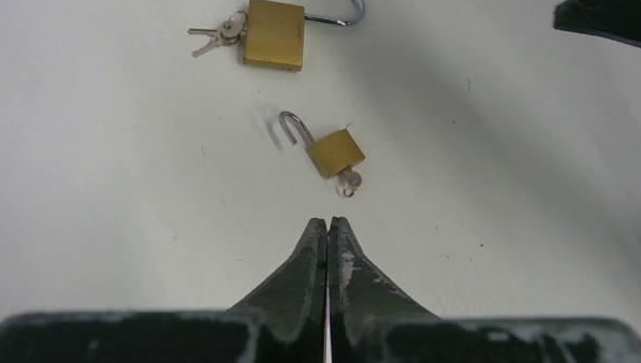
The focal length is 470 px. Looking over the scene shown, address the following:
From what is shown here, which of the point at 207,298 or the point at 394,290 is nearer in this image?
the point at 394,290

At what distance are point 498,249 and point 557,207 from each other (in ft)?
0.26

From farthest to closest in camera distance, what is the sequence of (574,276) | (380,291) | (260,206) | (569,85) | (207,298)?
1. (569,85)
2. (574,276)
3. (260,206)
4. (207,298)
5. (380,291)

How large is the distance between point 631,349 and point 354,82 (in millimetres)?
402

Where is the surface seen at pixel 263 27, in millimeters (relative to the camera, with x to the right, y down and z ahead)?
(-49, -134, 400)

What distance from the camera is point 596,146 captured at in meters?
0.45

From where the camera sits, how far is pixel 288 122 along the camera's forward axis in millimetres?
392

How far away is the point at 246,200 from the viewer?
0.36 metres

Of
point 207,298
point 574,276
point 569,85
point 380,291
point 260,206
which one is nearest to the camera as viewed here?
point 380,291

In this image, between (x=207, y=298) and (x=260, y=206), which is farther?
(x=260, y=206)

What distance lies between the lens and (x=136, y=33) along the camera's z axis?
0.39m

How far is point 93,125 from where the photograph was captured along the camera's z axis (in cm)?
35.8

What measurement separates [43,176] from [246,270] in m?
0.16

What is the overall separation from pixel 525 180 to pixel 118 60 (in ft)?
1.21

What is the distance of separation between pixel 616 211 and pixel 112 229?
441 millimetres

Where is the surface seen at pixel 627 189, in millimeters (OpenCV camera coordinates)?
(301, 8, 442)

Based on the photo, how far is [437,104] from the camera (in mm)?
430

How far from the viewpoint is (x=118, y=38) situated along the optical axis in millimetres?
388

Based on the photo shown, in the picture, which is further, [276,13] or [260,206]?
[276,13]

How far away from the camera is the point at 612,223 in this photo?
42.5cm

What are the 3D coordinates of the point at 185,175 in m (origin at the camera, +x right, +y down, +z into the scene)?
(-0.103, -0.005, 0.360)

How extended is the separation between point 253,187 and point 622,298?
1.096 ft

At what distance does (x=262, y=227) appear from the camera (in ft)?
1.17
